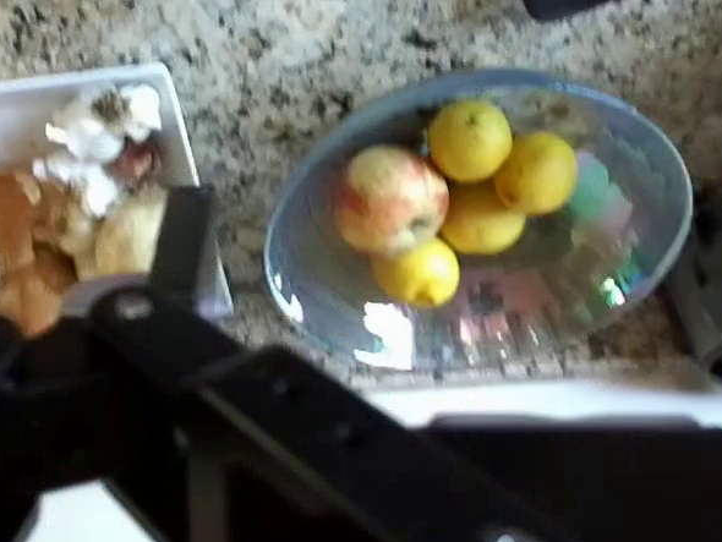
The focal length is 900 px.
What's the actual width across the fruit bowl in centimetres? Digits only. 30.2
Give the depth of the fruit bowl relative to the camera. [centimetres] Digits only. 67.4
